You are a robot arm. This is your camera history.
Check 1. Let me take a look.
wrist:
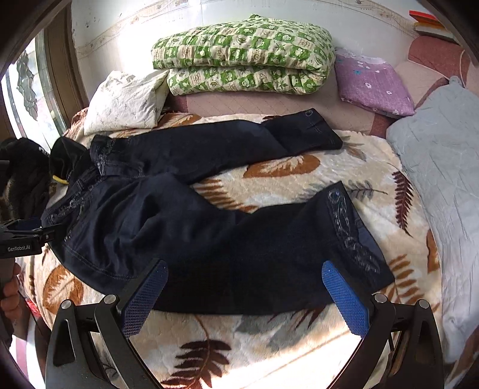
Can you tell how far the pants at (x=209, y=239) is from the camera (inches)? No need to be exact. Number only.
9
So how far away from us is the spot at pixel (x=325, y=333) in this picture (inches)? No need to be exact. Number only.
6
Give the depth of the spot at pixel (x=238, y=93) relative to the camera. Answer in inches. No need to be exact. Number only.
19
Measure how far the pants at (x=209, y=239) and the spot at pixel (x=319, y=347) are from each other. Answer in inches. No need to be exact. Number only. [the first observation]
8
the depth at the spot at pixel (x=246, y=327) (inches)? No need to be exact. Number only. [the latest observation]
7
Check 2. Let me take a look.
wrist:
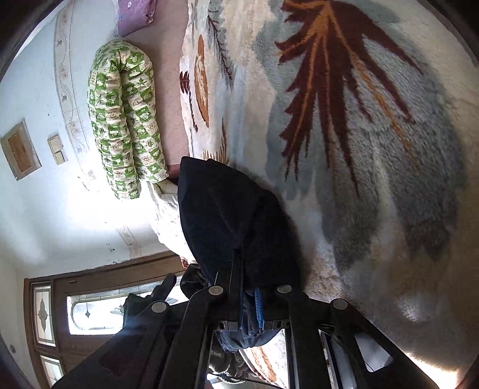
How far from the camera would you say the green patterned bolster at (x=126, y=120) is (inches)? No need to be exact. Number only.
16
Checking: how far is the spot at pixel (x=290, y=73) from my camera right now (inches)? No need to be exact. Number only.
3
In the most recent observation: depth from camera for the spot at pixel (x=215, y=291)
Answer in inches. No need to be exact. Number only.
3
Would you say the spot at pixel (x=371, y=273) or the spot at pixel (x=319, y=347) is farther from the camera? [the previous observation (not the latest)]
spot at pixel (x=371, y=273)
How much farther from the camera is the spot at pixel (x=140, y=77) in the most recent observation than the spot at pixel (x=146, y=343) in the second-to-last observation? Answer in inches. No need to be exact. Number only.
6
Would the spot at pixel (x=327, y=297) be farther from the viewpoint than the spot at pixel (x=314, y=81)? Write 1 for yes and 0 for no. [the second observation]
1
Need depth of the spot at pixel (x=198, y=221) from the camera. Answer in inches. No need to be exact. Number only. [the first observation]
10
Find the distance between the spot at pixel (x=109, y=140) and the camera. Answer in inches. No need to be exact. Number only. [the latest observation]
14
